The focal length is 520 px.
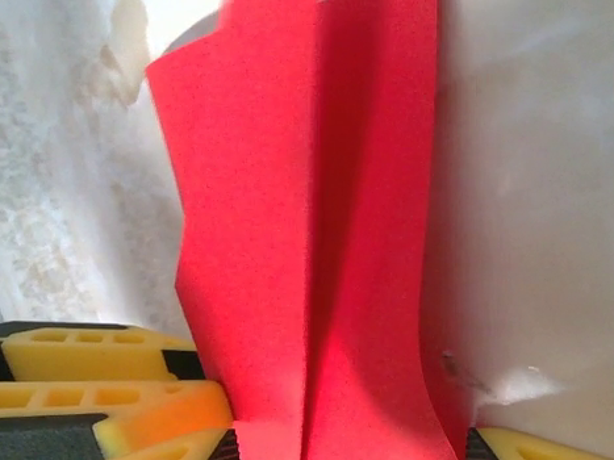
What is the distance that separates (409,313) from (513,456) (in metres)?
0.029

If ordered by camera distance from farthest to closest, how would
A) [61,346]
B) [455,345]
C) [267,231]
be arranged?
[61,346]
[267,231]
[455,345]

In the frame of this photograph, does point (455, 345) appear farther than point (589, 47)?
Yes

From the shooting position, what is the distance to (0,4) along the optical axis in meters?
0.243

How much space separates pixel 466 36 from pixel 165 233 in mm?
125

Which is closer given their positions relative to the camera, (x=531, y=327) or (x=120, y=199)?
(x=531, y=327)

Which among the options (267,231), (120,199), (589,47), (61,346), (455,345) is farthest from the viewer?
(120,199)

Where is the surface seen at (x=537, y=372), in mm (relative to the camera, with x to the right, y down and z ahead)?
(36, 22, 77)

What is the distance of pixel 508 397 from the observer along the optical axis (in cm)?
8.2

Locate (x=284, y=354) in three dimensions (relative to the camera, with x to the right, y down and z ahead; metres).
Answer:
(-0.005, 0.029, 0.120)

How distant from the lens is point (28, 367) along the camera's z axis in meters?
0.159

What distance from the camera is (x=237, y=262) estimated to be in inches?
4.84

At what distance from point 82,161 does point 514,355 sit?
0.629 feet

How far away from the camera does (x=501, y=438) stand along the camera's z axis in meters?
0.079

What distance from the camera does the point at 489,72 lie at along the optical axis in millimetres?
71

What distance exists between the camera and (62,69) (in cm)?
20.5

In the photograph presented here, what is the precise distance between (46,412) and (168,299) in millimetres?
72

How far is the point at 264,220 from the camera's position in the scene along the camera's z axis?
11.2 centimetres

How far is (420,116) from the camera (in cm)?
8.0

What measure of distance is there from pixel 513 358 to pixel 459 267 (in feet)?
0.055

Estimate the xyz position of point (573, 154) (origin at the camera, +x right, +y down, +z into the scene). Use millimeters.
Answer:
(34, -10, 64)

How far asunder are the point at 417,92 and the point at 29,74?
0.217m

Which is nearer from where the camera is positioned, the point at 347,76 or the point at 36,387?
the point at 347,76
